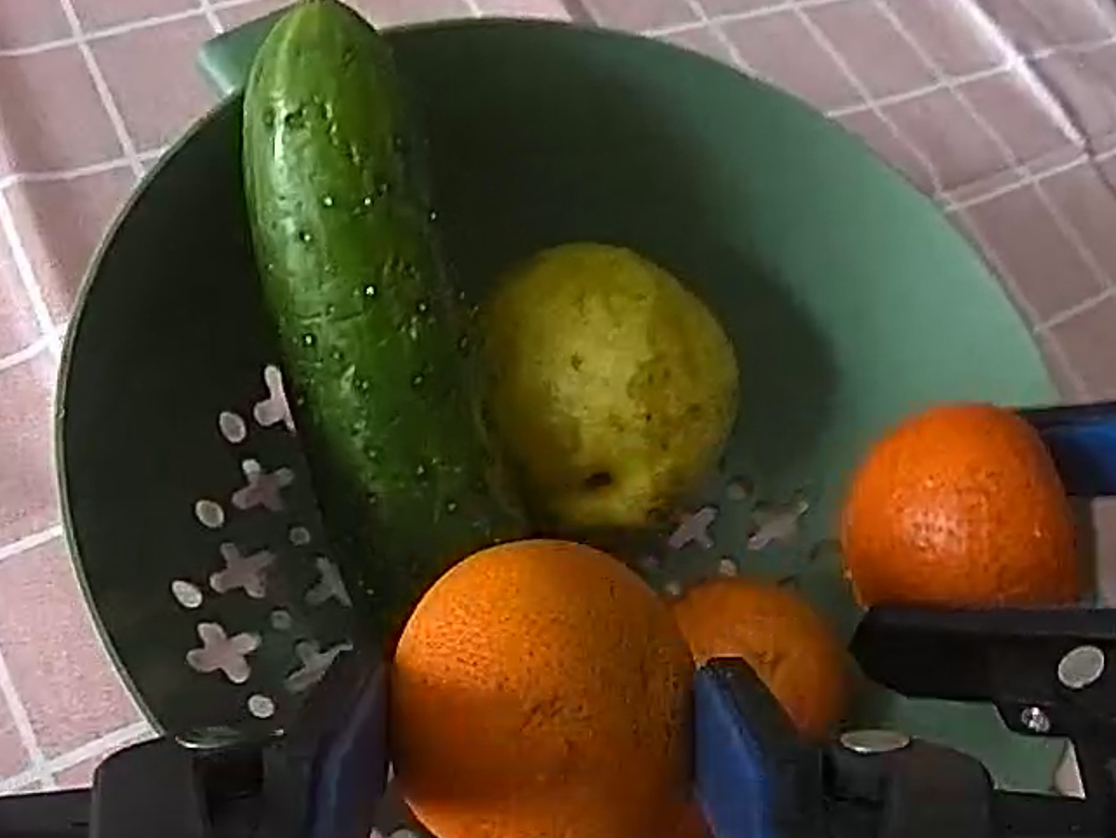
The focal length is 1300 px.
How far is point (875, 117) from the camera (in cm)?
40.2
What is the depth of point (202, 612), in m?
0.257
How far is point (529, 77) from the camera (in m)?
0.269
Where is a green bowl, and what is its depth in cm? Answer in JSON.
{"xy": [861, 312], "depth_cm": 29.0}
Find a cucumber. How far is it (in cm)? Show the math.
Pixel: (369, 320)
Opposite edges: (277, 336), (453, 288)
Apparent size = sqrt((453 - 277)^2 + (336 - 288)^2) = 182 px
Physical size: about 3.2 cm
Depth = focal length * physical size / apparent size = 1300 * 3.2 / 182 = 22.9 cm
